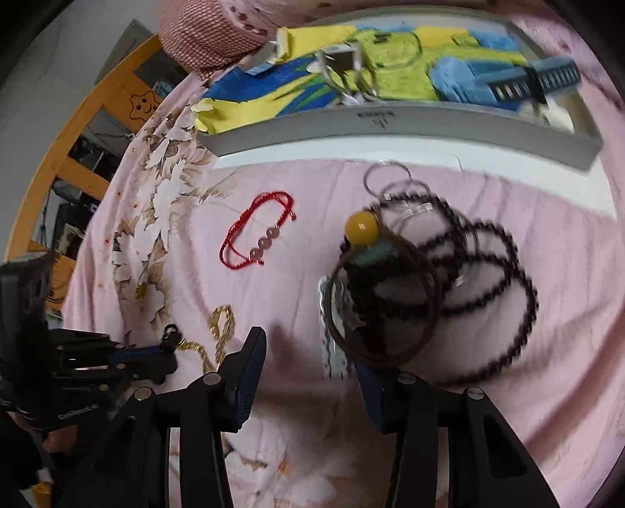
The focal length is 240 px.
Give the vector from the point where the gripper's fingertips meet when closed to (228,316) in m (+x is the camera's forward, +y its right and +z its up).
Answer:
(0.021, -0.054, 0.007)

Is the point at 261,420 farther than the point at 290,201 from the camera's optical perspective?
No

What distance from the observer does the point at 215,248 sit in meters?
0.172

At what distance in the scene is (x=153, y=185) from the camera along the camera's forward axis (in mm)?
277

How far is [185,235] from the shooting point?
0.639 feet

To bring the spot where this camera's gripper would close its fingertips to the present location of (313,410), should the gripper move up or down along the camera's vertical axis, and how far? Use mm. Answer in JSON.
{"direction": "down", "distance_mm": 33}

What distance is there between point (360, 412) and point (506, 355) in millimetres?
74

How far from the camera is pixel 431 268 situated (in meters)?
0.101

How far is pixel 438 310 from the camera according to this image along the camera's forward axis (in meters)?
0.096

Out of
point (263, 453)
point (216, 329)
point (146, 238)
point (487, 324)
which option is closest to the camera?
point (487, 324)

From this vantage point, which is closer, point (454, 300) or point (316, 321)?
point (454, 300)

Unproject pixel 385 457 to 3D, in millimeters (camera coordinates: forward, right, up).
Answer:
(84, 36, -87)

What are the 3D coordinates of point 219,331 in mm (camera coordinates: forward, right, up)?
(150, -60, -40)

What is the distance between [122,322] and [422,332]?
0.956 ft

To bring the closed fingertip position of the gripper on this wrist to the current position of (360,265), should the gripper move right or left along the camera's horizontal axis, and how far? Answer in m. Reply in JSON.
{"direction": "right", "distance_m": 0.024}

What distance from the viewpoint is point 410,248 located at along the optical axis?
0.108 metres

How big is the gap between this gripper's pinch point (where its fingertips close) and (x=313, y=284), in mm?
30

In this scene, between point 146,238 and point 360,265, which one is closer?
point 360,265

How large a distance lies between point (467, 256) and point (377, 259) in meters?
0.046

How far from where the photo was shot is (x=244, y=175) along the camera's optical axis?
0.188 m

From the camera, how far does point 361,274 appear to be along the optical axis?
4.56 inches

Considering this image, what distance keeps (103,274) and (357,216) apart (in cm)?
38.7

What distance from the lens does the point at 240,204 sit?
0.176m

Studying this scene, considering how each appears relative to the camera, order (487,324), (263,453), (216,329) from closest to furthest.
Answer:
(487,324) < (263,453) < (216,329)

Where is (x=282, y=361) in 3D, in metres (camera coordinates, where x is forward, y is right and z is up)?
(0.125, -0.014, -0.049)

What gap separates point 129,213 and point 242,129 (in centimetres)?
25.4

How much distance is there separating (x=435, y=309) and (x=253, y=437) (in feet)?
0.397
